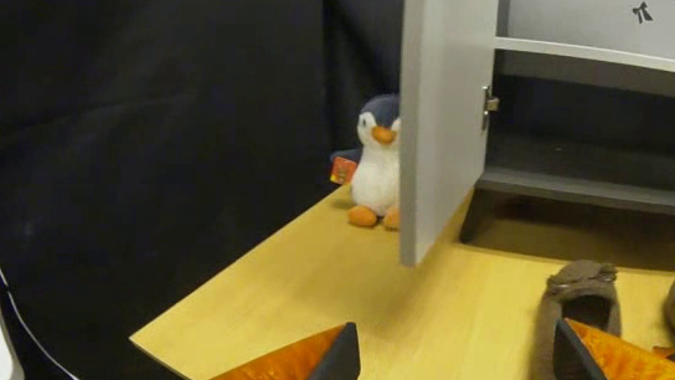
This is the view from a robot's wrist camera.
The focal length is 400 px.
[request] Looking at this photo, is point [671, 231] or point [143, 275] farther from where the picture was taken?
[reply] Point [143, 275]
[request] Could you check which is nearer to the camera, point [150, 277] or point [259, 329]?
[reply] Point [259, 329]
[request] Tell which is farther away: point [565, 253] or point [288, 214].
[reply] Point [288, 214]
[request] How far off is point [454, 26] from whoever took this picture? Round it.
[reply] About 28 centimetres
